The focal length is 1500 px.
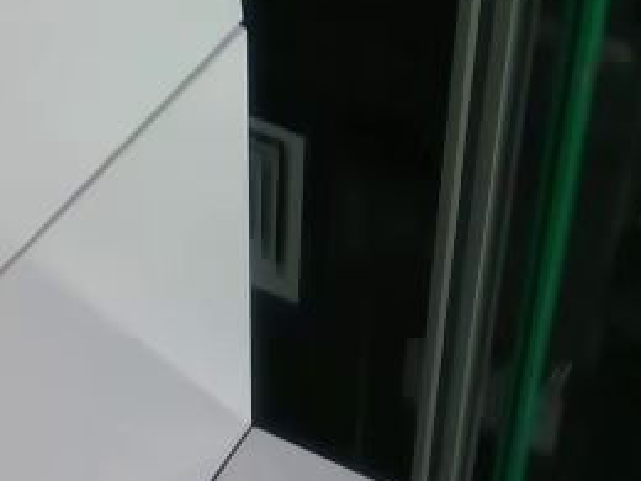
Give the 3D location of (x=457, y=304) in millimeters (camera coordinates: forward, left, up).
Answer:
(2771, -252, -119)

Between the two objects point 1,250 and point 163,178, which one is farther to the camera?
point 163,178

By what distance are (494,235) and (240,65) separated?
1.769m

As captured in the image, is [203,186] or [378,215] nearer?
[203,186]

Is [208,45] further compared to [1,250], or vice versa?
[208,45]

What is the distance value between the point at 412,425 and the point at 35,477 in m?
2.248

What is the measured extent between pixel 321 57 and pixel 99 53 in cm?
176.8

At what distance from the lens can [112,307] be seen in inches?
34.10

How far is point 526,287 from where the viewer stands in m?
2.722

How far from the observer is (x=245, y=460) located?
1.139m

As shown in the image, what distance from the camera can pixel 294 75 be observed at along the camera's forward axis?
2.557m

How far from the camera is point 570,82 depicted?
237.3cm

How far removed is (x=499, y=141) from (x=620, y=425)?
0.714 meters

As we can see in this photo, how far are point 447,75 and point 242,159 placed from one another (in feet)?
4.920

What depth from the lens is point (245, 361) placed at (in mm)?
1100

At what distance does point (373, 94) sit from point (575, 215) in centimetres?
41.1

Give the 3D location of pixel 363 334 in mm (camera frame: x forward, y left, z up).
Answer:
(2939, -84, -183)

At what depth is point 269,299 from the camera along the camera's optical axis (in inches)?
117.37

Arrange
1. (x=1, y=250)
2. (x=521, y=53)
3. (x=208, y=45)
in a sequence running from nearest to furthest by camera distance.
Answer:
(x=1, y=250), (x=208, y=45), (x=521, y=53)

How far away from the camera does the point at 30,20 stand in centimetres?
68.5

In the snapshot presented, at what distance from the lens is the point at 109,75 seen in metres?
0.767

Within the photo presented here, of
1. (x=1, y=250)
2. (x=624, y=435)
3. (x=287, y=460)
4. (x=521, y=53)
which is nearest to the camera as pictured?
(x=1, y=250)

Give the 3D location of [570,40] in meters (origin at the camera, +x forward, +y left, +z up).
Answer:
(2.327, -0.392, 0.314)
